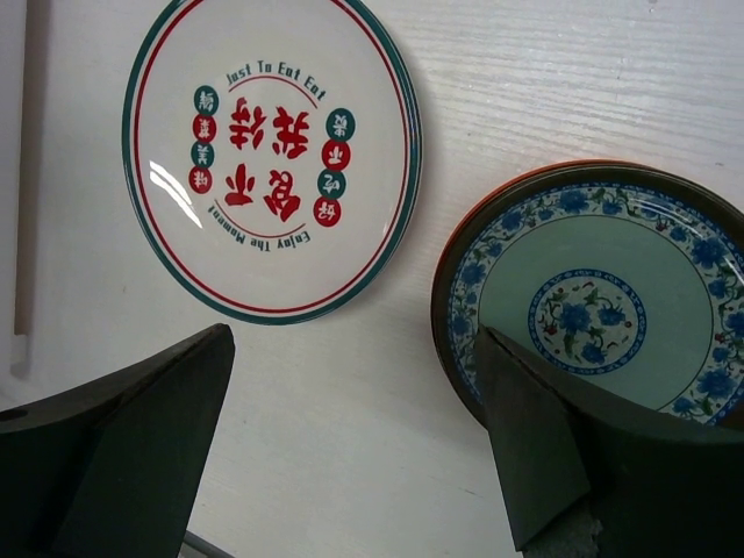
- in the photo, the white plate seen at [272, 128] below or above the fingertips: above
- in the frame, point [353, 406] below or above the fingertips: below
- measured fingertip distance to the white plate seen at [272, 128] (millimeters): 172
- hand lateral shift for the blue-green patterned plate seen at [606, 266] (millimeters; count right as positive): 117
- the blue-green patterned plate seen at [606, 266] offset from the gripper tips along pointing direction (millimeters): 62
